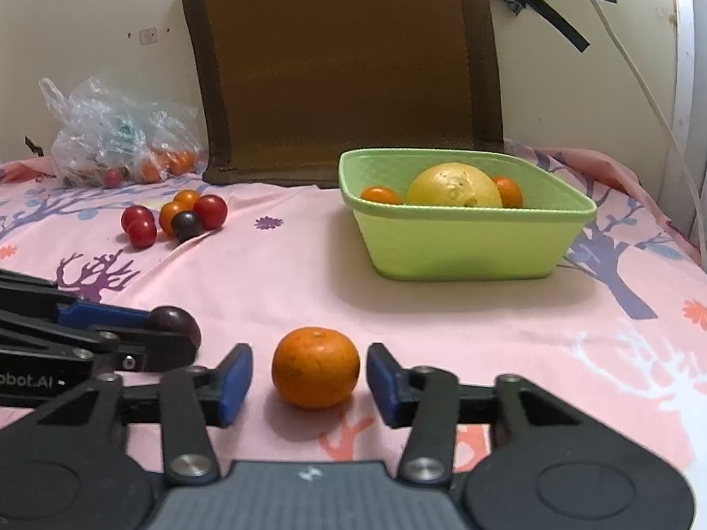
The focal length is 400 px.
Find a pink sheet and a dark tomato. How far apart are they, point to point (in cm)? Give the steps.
Pink sheet: at (630, 334), depth ≈ 17.0 cm
Dark tomato: at (211, 209), depth ≈ 32.2 cm
Offset across the image ≈ 28.1 cm
Depth offset = 32.2 - 17.0 = 15.2 cm
Distance = sqrt(offset across the image^2 + depth offset^2) = sqrt(28.1^2 + 15.2^2) = 31.9 cm
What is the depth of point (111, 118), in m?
0.524
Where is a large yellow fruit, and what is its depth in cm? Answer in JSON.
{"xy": [447, 183], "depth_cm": 23.6}
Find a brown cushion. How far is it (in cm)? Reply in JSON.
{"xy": [335, 37], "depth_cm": 42.2}
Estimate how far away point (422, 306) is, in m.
0.220
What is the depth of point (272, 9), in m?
0.426
